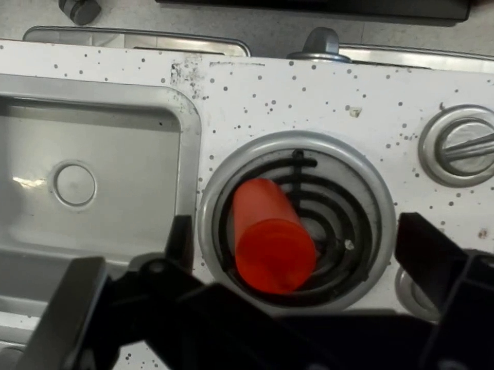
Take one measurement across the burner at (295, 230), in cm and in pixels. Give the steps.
Actual size ≈ 12.2 cm
Edge pixels: (295, 307), (297, 132)
Size in pixels = √((297 − 295)² + (307 − 132)²) = 175 px
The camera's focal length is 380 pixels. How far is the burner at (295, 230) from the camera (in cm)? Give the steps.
Depth = focal length × actual size ÷ size in pixels = 380 × 12.2 ÷ 175 = 26.5 cm
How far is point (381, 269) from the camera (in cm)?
25.4
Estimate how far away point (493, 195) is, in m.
0.246
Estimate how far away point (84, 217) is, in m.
0.348
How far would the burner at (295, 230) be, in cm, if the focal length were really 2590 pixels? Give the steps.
Depth = focal length × actual size ÷ size in pixels = 2590 × 12.2 ÷ 175 = 180.6 cm
